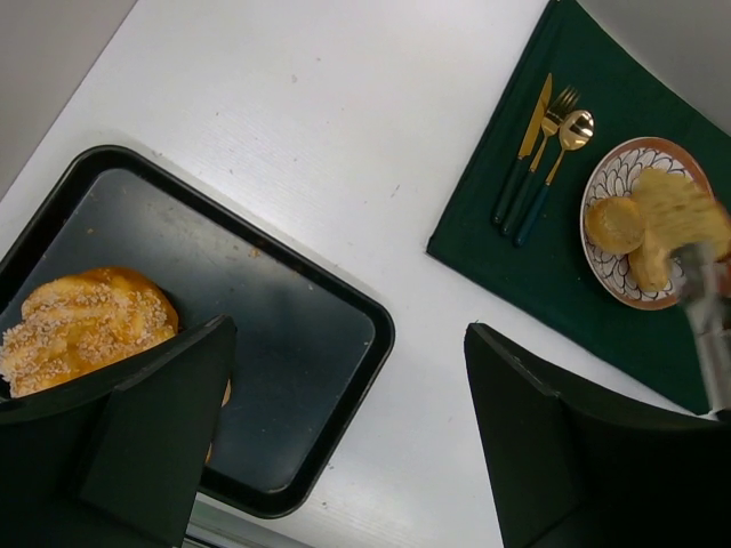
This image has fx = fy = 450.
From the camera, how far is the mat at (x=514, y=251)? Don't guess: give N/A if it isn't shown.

Maybe 20.3 inches.

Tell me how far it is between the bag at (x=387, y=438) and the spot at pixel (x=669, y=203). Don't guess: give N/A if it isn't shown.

N/A

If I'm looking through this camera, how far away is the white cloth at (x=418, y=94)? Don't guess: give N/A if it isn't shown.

N/A

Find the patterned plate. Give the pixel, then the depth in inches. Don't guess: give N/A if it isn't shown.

(x=605, y=171), 20.8 inches

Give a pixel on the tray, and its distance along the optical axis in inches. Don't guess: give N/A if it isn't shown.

(x=297, y=343), 18.1 inches

